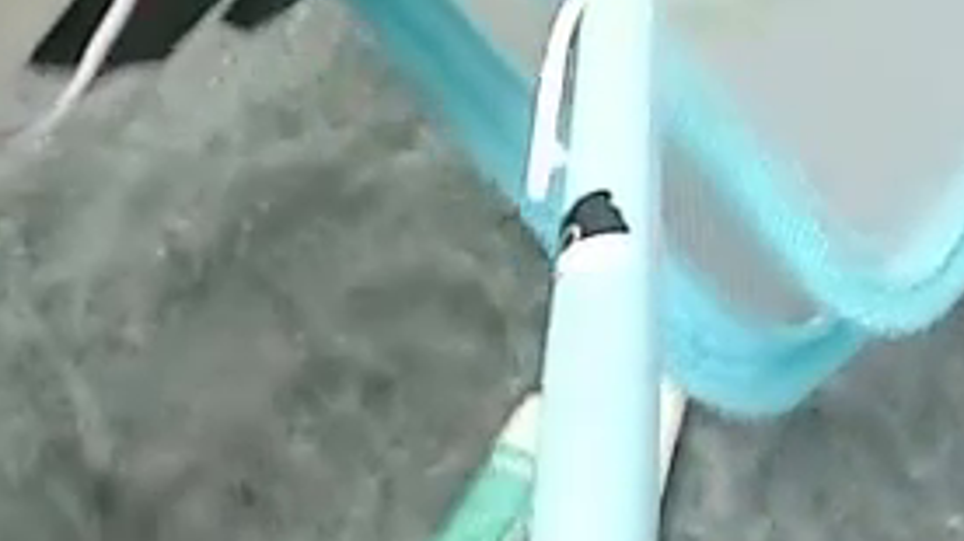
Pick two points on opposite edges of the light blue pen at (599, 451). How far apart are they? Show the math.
Real size: about 1.1 cm
Endpoints: (540, 450), (656, 453)
Apparent size = sqrt((656 - 540)^2 + (453 - 450)^2) = 116 px
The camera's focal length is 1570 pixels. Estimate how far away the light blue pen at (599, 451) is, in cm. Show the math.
Distance = focal length * real size / apparent size = 1570 * 1.1 / 116 = 14.9 cm
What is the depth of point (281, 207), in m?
0.310
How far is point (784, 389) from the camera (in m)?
0.265
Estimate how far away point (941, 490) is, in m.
0.322
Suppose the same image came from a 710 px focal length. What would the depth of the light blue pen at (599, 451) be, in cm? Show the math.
Distance = focal length * real size / apparent size = 710 * 1.1 / 116 = 6.7 cm
